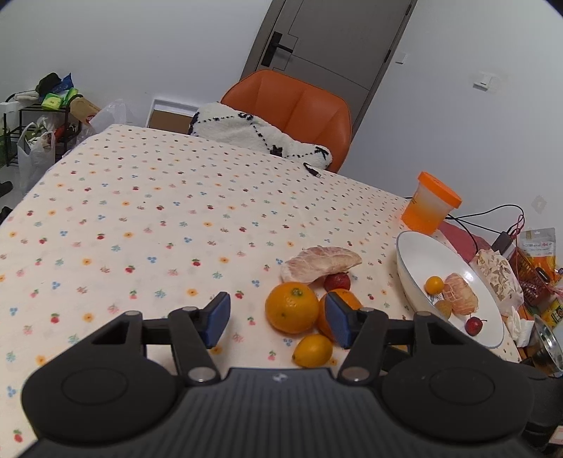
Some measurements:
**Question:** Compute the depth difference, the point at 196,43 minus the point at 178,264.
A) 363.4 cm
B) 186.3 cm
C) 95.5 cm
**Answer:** C

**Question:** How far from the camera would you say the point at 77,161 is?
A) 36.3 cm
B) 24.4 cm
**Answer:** B

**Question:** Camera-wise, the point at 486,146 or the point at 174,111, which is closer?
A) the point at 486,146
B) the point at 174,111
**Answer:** A

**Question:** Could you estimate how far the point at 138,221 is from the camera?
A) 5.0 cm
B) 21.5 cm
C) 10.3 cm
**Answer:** B

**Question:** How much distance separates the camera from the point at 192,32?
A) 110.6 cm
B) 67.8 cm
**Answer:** A

